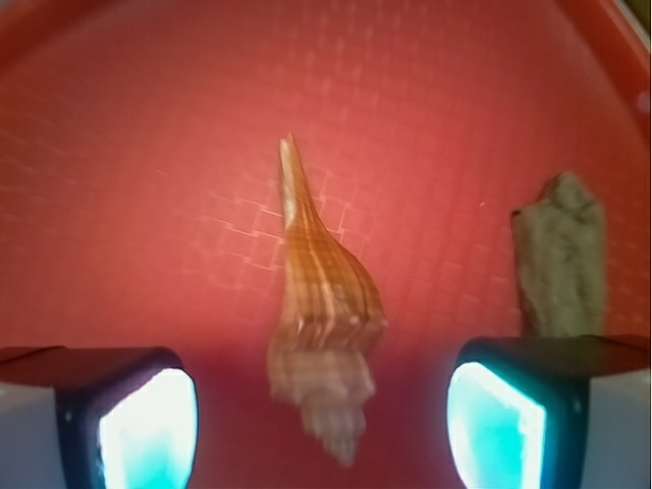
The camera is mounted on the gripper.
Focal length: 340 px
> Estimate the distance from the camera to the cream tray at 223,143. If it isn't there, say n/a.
n/a
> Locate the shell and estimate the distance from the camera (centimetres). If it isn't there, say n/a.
321,316, 9.5 centimetres
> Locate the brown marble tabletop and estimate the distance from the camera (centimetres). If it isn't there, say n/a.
n/a
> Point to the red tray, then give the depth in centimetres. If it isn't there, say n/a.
154,152, 11.1 centimetres
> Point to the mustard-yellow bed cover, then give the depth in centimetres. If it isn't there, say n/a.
n/a
